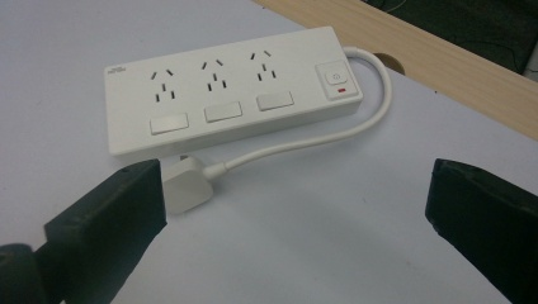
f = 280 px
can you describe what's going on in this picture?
a white power strip is lying on a pale tabletop, with its cord looping round so the plug rests in front of it. two dark gripper fingers reach in from the left and right sides, open and empty. there's a light wood-coloured strip and a dark area in the top right.
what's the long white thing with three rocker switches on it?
a power strip
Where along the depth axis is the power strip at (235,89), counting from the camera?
235 mm
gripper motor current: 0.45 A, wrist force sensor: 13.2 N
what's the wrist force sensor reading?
the wrist force sensor reads 13.2 N.
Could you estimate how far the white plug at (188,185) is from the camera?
199 mm
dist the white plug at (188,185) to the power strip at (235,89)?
91 mm
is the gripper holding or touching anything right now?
no, nothing
